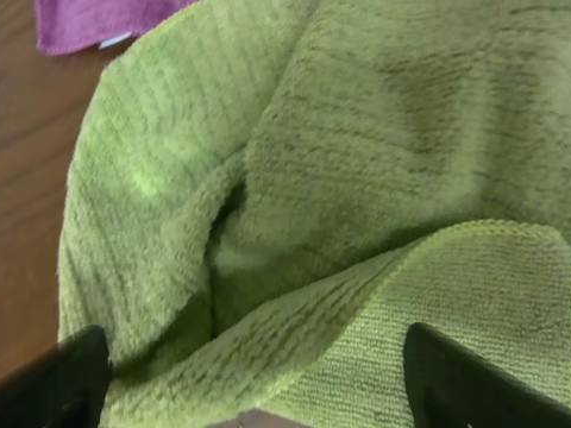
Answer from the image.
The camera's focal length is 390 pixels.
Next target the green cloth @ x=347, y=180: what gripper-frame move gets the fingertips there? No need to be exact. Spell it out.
right: three centimetres, up: three centimetres and forward: four centimetres
